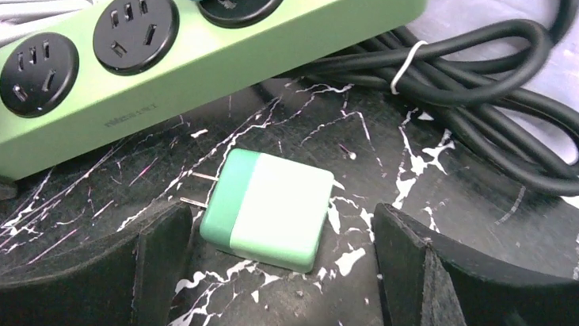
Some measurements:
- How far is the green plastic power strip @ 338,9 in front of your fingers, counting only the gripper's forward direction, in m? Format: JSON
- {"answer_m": 0.039}
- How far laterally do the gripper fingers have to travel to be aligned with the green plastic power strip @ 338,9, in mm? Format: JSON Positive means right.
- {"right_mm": 23}
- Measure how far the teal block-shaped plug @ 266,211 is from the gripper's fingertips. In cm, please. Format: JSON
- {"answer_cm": 1.6}
